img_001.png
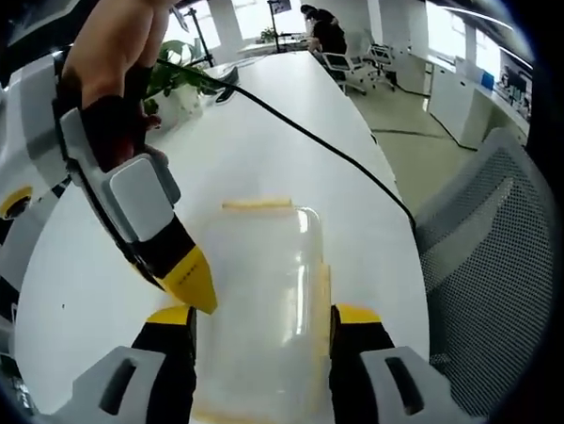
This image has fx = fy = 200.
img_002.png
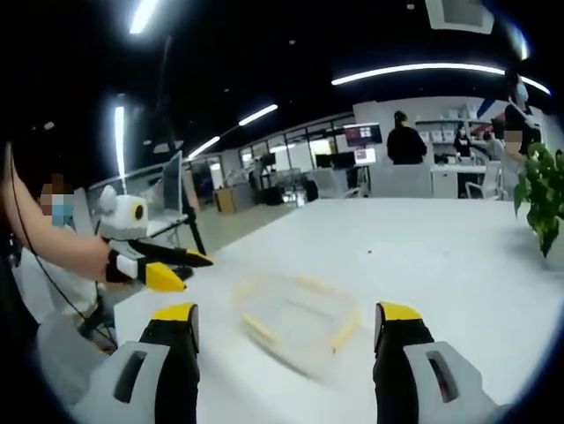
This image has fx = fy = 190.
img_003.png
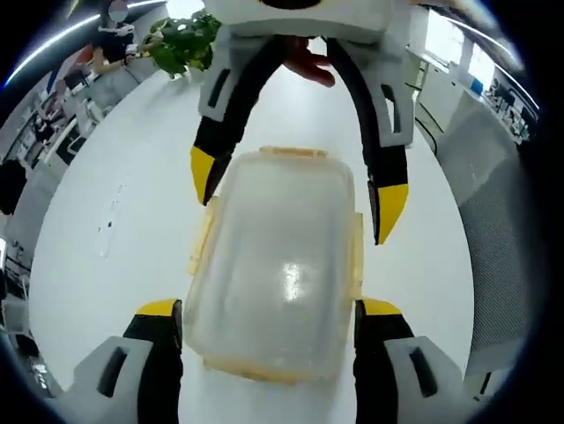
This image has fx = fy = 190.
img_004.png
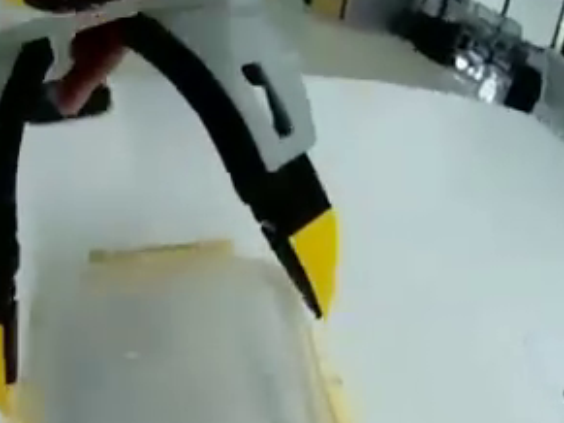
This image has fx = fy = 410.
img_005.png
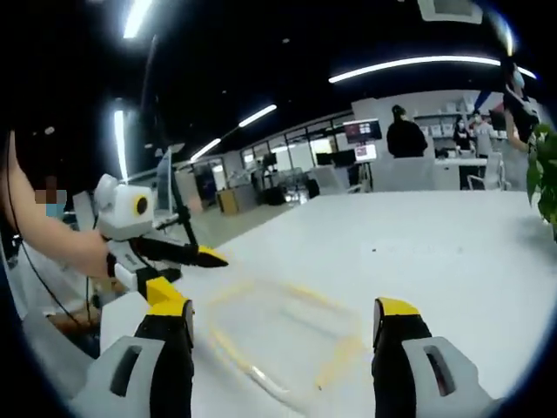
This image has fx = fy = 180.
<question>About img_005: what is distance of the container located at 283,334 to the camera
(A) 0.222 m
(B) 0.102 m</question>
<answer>(A)</answer>
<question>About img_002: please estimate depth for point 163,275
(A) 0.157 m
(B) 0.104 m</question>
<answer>(A)</answer>
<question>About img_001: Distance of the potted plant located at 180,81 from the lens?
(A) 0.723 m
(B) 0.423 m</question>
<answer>(B)</answer>
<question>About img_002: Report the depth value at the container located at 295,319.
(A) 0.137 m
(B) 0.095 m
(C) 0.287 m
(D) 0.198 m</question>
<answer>(C)</answer>
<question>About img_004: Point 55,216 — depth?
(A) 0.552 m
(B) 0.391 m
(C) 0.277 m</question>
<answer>(C)</answer>
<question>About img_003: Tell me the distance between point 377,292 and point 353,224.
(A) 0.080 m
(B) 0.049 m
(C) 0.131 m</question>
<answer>(A)</answer>
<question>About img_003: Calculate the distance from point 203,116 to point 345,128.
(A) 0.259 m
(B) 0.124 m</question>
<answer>(A)</answer>
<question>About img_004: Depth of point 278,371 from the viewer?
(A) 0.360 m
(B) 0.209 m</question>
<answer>(B)</answer>
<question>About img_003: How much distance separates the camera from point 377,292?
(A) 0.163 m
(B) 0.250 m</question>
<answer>(A)</answer>
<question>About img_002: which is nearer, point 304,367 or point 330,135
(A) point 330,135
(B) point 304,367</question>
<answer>(B)</answer>
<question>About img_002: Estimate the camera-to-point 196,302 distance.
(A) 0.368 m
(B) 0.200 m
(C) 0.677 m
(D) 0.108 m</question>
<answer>(A)</answer>
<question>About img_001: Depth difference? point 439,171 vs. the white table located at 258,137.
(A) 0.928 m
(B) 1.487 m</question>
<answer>(A)</answer>
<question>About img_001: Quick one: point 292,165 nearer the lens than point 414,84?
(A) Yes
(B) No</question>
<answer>(A)</answer>
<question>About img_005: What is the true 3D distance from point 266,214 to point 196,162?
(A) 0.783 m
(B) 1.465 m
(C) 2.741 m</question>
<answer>(C)</answer>
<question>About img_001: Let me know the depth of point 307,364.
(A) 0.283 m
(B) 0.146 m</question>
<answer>(B)</answer>
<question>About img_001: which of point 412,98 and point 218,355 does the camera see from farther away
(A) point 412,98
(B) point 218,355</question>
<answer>(A)</answer>
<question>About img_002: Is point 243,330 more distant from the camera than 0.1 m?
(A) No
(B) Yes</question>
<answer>(B)</answer>
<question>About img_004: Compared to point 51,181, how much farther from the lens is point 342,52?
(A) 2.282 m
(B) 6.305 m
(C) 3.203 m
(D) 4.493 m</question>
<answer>(C)</answer>
